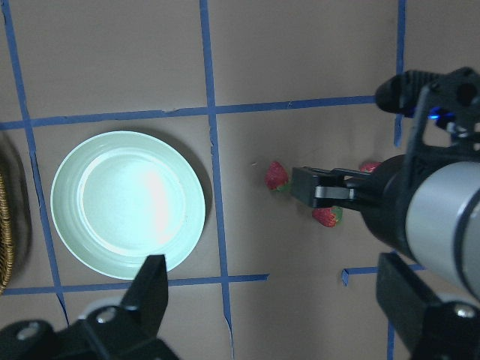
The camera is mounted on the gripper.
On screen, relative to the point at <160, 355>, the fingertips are higher.
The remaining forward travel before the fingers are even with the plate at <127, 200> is 30 centimeters.
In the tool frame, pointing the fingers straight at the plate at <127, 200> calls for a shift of 18 centimeters to the left and 5 centimeters down.
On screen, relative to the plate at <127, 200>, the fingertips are lower.
